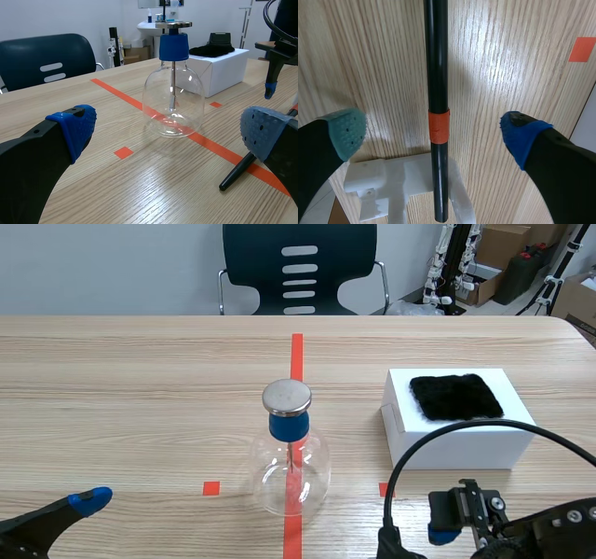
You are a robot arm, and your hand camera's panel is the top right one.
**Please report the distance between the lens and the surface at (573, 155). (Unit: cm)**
Approximately 6.8 cm.

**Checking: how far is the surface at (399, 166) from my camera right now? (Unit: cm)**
14.1 cm or so.

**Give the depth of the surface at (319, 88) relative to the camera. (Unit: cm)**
Depth: 10.6 cm.

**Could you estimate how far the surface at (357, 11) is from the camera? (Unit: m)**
Looks like 0.092 m.

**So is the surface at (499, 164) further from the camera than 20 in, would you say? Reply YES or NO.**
NO

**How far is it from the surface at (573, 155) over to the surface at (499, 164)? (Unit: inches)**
Looks like 5.0 in.

